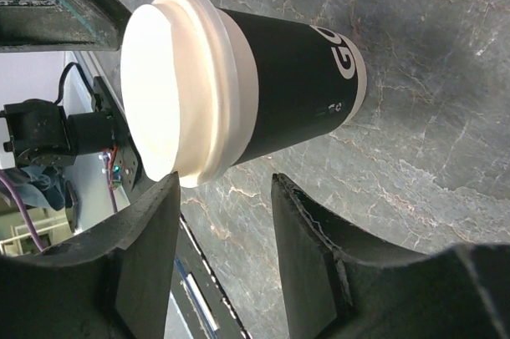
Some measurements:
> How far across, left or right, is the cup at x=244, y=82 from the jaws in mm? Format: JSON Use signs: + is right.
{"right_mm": 7}
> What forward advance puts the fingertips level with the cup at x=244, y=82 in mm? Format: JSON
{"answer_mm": 22}
